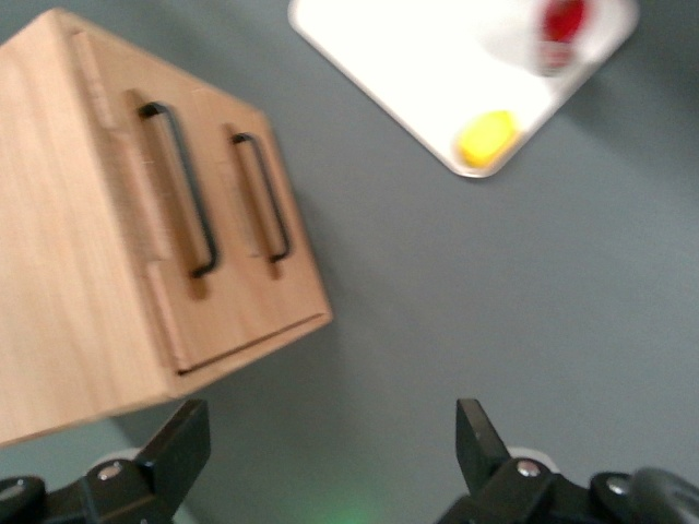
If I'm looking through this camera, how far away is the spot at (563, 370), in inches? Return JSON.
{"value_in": 21.4}
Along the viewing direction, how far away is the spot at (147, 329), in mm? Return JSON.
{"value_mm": 332}
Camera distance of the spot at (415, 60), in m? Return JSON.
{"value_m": 0.571}
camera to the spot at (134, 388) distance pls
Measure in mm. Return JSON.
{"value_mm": 338}
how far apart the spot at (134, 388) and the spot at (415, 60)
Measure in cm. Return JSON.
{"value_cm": 51.5}
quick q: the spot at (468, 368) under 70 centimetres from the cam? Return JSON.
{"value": true}
